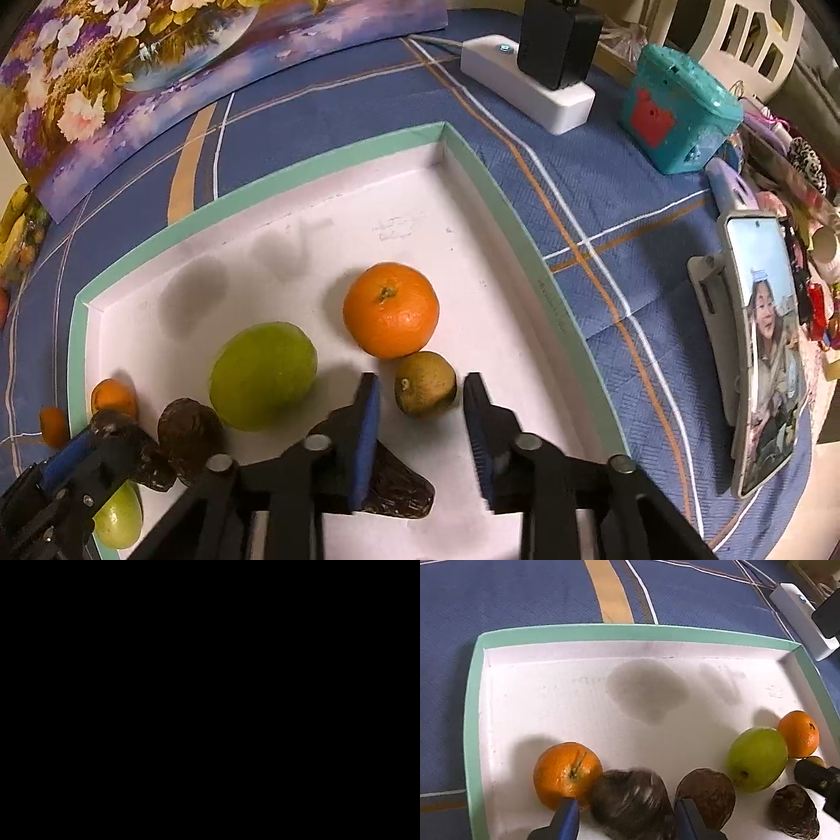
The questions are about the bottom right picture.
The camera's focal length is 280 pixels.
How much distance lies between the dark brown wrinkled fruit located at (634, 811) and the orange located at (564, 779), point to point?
Straight line: 35 millimeters.
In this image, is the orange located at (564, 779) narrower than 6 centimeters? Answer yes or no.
yes
